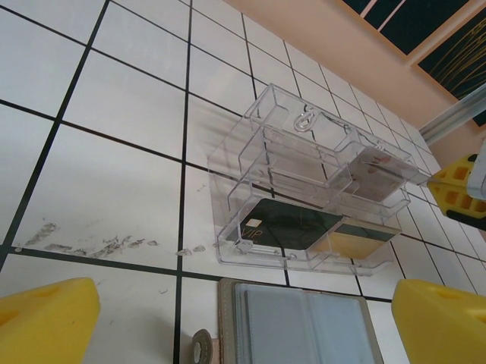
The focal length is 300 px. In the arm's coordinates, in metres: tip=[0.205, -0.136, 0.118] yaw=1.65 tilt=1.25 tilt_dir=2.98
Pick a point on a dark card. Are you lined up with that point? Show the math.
Dark card: pixel (292, 228)
Where the gripper would land if it went straight down: (129, 354)
Gap right in the image ~ 0.102 m
Gap up in the image ~ 0.100 m
Image right, in the arm's axes = (cos(yaw), sin(yaw)) = (cos(1.65), sin(1.65)) = (-0.079, 0.997)
Image up, in the arm's axes = (-sin(yaw), cos(yaw)) = (-0.997, -0.079)
Move = gap right * image right + gap up * image up = 0.102 * (-0.079, 0.997) + 0.100 * (-0.997, -0.079) = (-0.108, 0.094) m
Goal = tip + move = (0.205, -0.136) + (-0.108, 0.094) = (0.097, -0.042) m
Distance to move = sqrt((-0.108)**2 + 0.094**2) = 0.143 m
Lined up (within 0.02 m)? 0.143 >= 0.02, so no
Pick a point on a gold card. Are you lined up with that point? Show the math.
Gold card: pixel (364, 244)
Where the gripper would land if it went straight down: (129, 354)
Gap right in the image ~ 0.204 m
Gap up in the image ~ 0.118 m
Image right, in the arm's axes = (cos(yaw), sin(yaw)) = (cos(1.65), sin(1.65)) = (-0.079, 0.997)
Image up, in the arm's axes = (-sin(yaw), cos(yaw)) = (-0.997, -0.079)
Move = gap right * image right + gap up * image up = 0.204 * (-0.079, 0.997) + 0.118 * (-0.997, -0.079) = (-0.134, 0.194) m
Goal = tip + move = (0.205, -0.136) + (-0.134, 0.194) = (0.071, 0.058) m
Distance to move = sqrt((-0.134)**2 + 0.194**2) = 0.236 m
Lined up (within 0.02 m)? 0.236 >= 0.02, so no
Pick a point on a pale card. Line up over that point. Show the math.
Pale card: pixel (376, 171)
Where the gripper would land if it went straight down: (129, 354)
Gap right in the image ~ 0.172 m
Gap up in the image ~ 0.163 m
Image right, in the arm's axes = (cos(yaw), sin(yaw)) = (cos(1.65), sin(1.65)) = (-0.079, 0.997)
Image up, in the arm's axes = (-sin(yaw), cos(yaw)) = (-0.997, -0.079)
Move = gap right * image right + gap up * image up = 0.172 * (-0.079, 0.997) + 0.163 * (-0.997, -0.079) = (-0.176, 0.159) m
Goal = tip + move = (0.205, -0.136) + (-0.176, 0.159) = (0.029, 0.023) m
Distance to move = sqrt((-0.176)**2 + 0.159**2) = 0.237 m
Lined up to begin with (within 0.02 m)? 0.237 >= 0.02, so no
